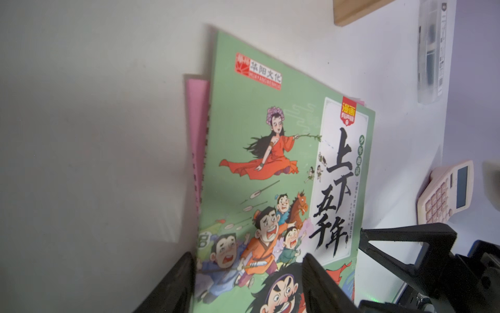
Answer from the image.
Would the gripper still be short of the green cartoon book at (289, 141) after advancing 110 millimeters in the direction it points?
no
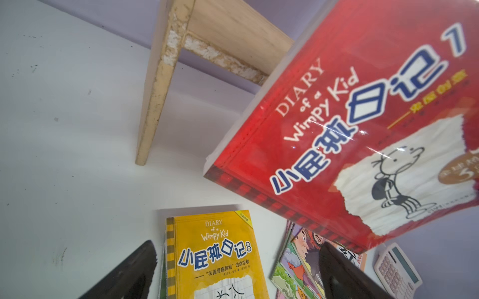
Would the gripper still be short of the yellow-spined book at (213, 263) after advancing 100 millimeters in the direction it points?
no
